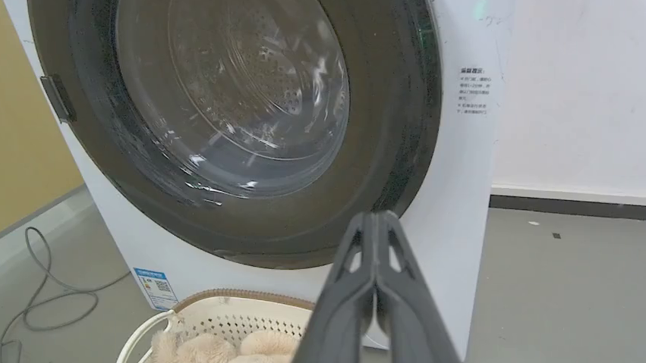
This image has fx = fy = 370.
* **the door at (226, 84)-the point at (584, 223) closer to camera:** the door at (226, 84)
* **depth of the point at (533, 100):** 800 mm
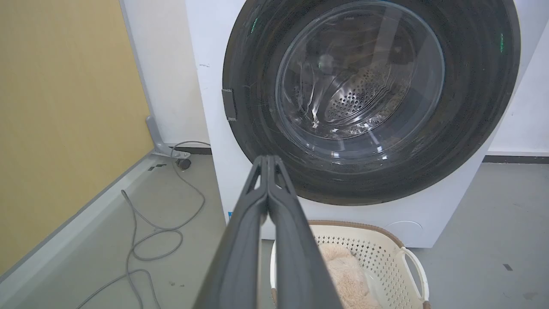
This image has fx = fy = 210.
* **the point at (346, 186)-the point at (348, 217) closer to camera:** the point at (346, 186)
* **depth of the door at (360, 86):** 436 mm
